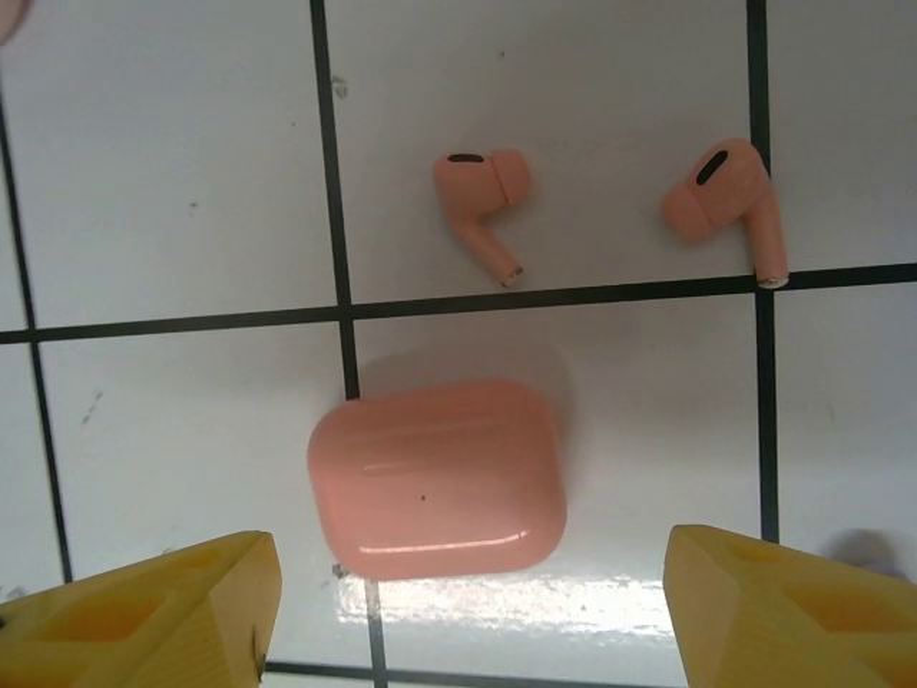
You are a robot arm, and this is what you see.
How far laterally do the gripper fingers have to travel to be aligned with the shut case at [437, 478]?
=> 0.007 meters left
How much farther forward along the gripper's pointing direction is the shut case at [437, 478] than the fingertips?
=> 0.032 meters
